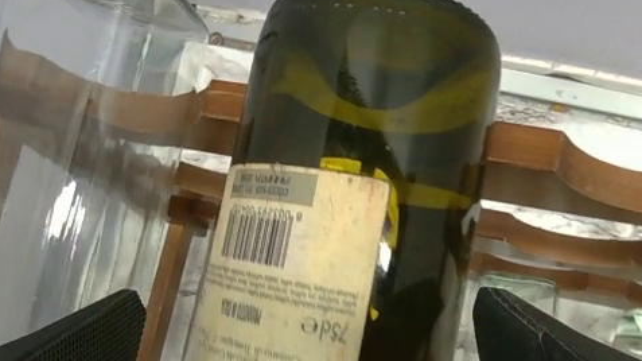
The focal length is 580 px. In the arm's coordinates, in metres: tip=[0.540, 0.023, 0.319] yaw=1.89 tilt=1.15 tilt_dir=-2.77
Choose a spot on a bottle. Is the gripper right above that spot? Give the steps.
Bottle: at (327, 311)
Spot straight below the gripper: (307, 301)
Offset right in the image ≈ 0.007 m
Offset up in the image ≈ -0.003 m
Image right, in the arm's axes = (cos(yaw), sin(yaw)) = (cos(1.89), sin(1.89)) = (-0.314, 0.949)
Image up, in the arm's axes = (-sin(yaw), cos(yaw)) = (-0.949, -0.314)
Move = offset right × image right + offset up × image up = 0.007 × (-0.314, 0.949) + (-0.003) × (-0.949, -0.314) = (0.001, 0.008) m
Goal = tip + move = (0.540, 0.023) + (0.001, 0.008) = (0.541, 0.031) m
Length of the move = √(0.001² + 0.008²) = 0.008 m
Lined up (within 0.02 m)? 0.008 < 0.02, so yes
